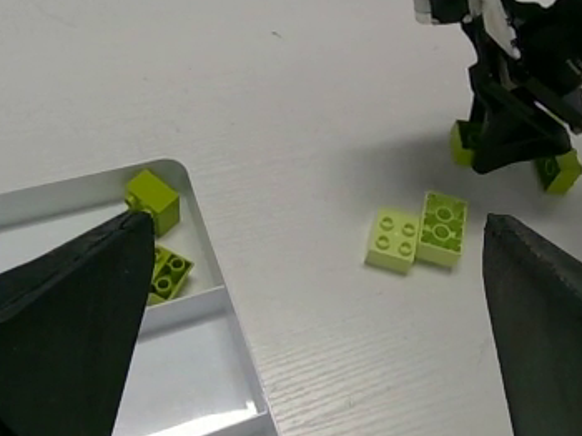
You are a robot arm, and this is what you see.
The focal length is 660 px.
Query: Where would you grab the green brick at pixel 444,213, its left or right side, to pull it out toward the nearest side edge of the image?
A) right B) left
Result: A
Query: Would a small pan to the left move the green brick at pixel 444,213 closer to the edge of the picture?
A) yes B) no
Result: A
